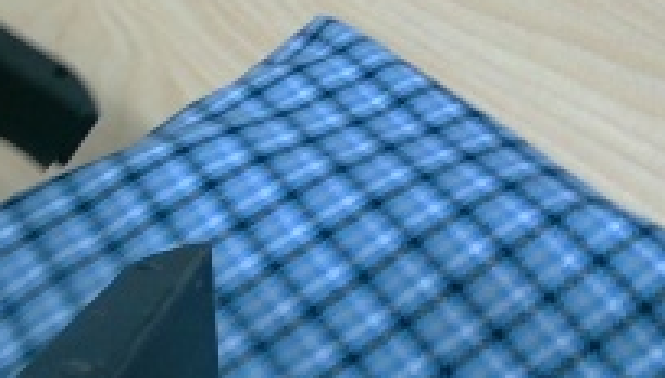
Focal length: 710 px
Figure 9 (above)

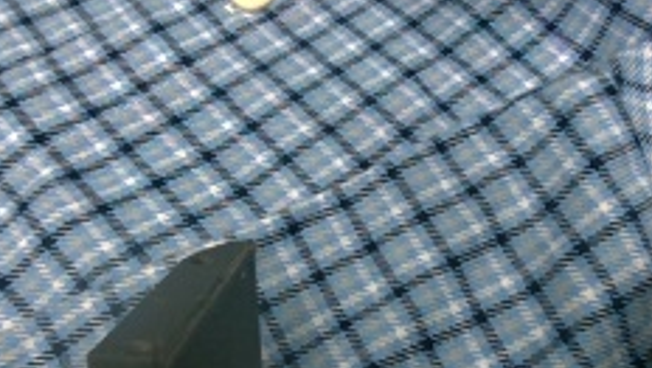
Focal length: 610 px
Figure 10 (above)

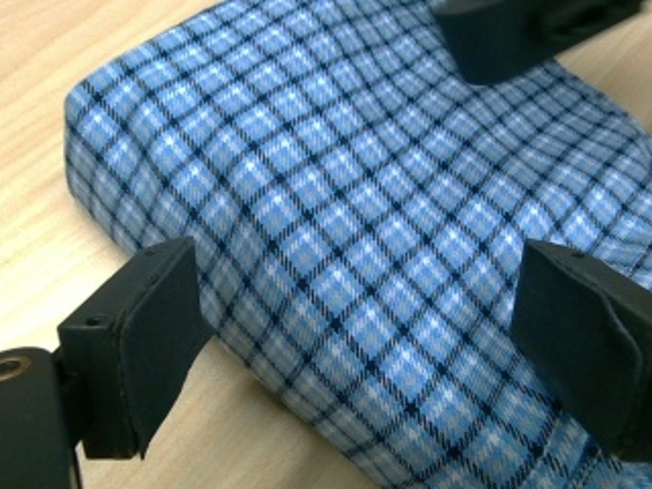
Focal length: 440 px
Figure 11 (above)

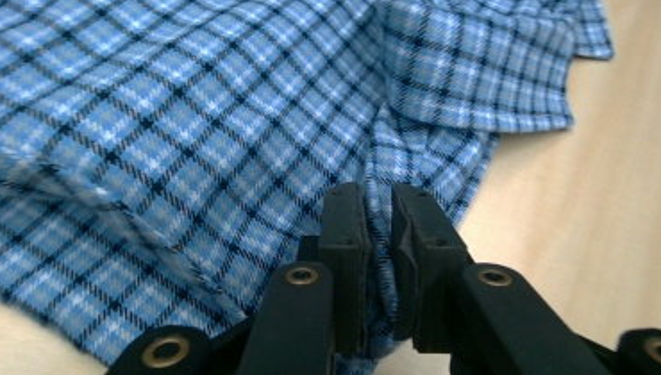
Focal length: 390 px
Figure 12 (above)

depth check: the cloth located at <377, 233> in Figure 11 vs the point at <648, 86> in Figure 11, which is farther point at <648, 86> in Figure 11
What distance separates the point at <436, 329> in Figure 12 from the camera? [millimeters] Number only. 75
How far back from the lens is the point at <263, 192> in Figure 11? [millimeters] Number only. 107
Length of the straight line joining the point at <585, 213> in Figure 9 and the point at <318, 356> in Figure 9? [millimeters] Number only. 55
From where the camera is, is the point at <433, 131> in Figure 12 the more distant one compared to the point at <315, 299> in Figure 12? Yes
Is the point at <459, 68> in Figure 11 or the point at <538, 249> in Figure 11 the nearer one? point at <538, 249> in Figure 11
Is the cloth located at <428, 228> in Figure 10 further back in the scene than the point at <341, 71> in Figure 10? No
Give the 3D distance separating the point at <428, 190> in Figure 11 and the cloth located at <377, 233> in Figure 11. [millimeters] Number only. 21
